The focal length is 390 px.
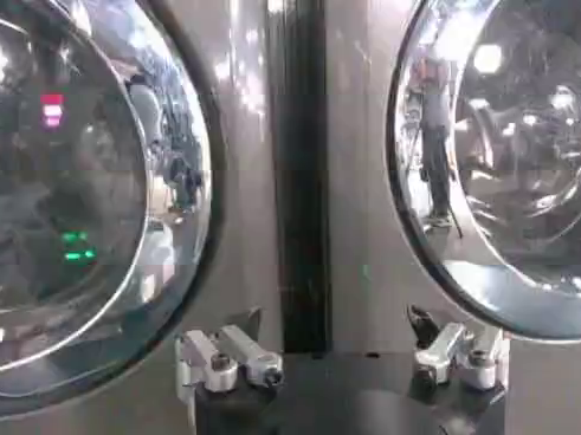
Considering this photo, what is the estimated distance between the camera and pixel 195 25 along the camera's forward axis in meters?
0.442

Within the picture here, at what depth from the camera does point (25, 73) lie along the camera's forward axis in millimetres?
466

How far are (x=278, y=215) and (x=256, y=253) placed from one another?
2.40 inches

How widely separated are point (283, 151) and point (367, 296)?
225mm

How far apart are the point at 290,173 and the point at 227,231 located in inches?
4.45

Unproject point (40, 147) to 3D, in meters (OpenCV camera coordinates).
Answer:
(-0.296, -0.083, 0.487)

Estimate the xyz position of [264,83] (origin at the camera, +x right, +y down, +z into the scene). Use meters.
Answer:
(-0.032, -0.167, 0.494)

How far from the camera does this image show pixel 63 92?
0.471m

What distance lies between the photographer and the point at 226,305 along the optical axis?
0.552 metres

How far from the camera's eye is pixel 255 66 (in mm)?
482

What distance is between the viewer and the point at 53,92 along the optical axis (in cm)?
47.2

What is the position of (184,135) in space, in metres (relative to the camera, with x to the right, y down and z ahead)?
(-0.122, -0.094, 0.462)

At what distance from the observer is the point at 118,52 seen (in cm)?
42.2

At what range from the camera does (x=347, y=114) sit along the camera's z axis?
0.486 m

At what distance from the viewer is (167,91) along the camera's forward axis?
17.43 inches

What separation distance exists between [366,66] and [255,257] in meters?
0.285

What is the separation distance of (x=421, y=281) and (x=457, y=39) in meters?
0.310

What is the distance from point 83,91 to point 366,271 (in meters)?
0.408
